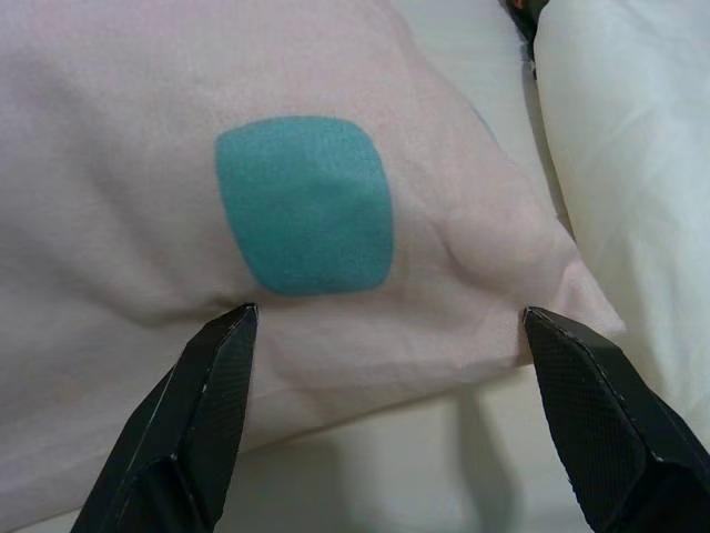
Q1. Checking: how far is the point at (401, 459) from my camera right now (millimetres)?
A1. 153

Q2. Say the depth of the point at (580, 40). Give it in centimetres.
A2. 25.4

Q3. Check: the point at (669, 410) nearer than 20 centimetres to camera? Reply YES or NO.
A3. YES

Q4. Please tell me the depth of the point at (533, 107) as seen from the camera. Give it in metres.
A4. 0.266

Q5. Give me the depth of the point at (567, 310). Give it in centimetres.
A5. 12.1

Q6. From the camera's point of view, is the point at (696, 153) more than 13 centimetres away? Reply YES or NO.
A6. YES

